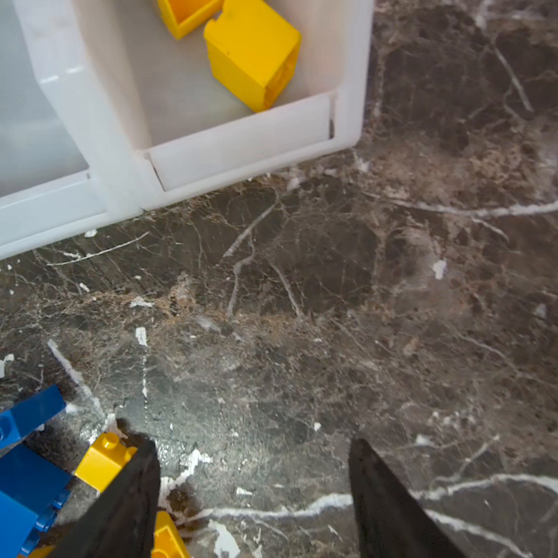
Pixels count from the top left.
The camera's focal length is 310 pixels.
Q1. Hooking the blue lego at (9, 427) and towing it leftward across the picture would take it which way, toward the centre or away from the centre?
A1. Away from the centre

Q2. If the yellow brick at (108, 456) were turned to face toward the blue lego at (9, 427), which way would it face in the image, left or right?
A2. Left

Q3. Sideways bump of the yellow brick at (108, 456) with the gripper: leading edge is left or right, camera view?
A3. Left

